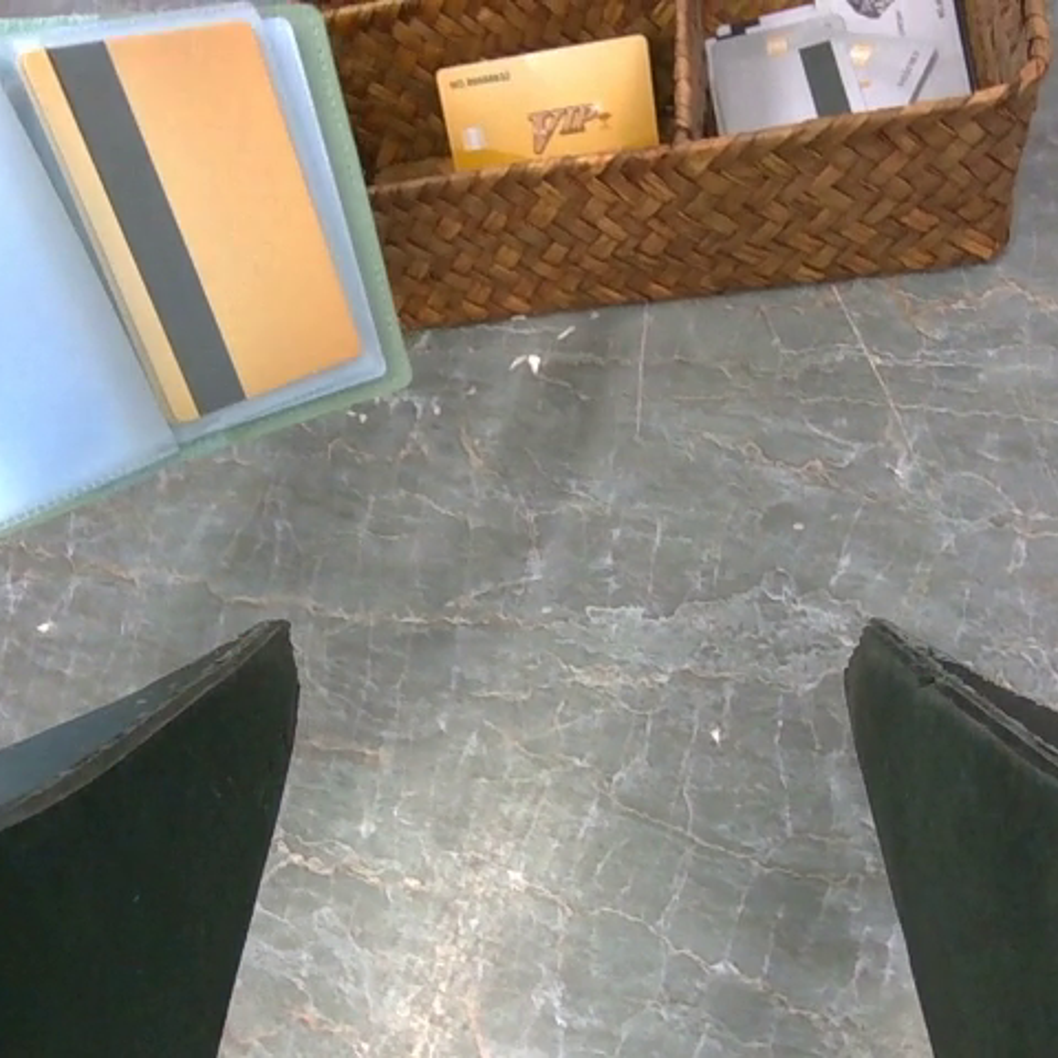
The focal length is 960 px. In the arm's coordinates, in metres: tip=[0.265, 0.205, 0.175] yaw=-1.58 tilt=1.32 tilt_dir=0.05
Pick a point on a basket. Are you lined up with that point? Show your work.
Basket: at (849, 197)
Spot straight below the gripper: (697, 799)
Error right in the picture ≈ 0.065 m
Error up in the picture ≈ 0.183 m
Picture right, in the arm's axes = (cos(yaw), sin(yaw)) = (cos(-1.58), sin(-1.58)) = (-0.009, -1.000)
Picture up, in the arm's axes = (-sin(yaw), cos(yaw)) = (1.000, -0.009)
Move = error right × picture right + error up × picture up = 0.065 × (-0.009, -1.000) + 0.183 × (1.000, -0.009) = (0.182, -0.067) m
Target = tip + move = (0.265, 0.205) + (0.182, -0.067) = (0.447, 0.138) m
Length of the move = √(0.182² + (-0.067)²) = 0.194 m
Lined up (within 0.02 m)? 0.194 ≥ 0.02, so no
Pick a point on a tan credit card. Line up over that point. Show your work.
Tan credit card: at (549, 104)
Spot straight below the gripper: (697, 799)
Error right in the picture ≈ -0.040 m
Error up in the picture ≈ 0.266 m
Picture right, in the arm's axes = (cos(yaw), sin(yaw)) = (cos(-1.58), sin(-1.58)) = (-0.009, -1.000)
Picture up, in the arm's axes = (-sin(yaw), cos(yaw)) = (1.000, -0.009)
Move = error right × picture right + error up × picture up = -0.040 × (-0.009, -1.000) + 0.266 × (1.000, -0.009) = (0.266, 0.038) m
Target = tip + move = (0.265, 0.205) + (0.266, 0.038) = (0.531, 0.243) m
Length of the move = √(0.266² + 0.038²) = 0.269 m
Lined up before moving (within 0.02 m)? 0.269 ≥ 0.02, so no
